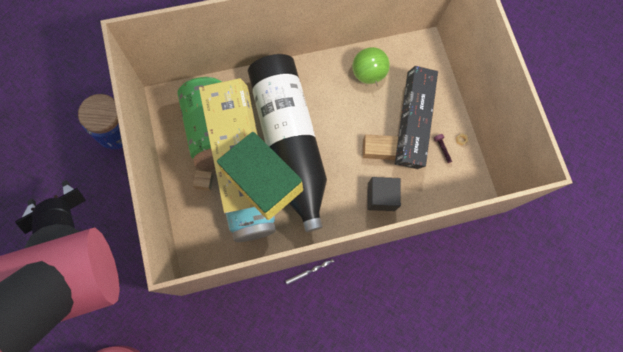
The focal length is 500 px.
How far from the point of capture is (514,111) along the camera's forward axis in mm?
807

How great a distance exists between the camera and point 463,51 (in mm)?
930

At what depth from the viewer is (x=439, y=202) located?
3.023 ft

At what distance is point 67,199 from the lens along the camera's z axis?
721mm

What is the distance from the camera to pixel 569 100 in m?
0.99

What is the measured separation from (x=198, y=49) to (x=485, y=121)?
525 millimetres

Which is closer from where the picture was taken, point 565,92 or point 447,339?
point 447,339

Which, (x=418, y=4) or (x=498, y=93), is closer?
(x=498, y=93)

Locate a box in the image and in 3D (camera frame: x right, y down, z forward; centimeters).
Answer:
(416,117), at (18.6, -10.3, 88.5)

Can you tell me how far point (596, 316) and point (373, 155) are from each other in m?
0.49

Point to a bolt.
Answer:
(443, 147)

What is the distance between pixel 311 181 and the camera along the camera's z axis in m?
0.83

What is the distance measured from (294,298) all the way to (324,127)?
0.32 metres

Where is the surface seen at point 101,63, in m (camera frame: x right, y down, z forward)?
(-0.400, -0.214, 0.955)

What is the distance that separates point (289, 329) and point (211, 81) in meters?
0.45

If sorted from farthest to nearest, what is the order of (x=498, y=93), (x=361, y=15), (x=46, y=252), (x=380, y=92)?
(x=380, y=92), (x=361, y=15), (x=498, y=93), (x=46, y=252)

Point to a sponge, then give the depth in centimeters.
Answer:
[260,175], 71.0 centimeters

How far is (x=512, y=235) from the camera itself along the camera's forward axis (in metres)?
0.92

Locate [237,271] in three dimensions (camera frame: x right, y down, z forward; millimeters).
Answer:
(-103, 133, 698)

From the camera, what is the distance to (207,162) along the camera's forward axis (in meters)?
0.86
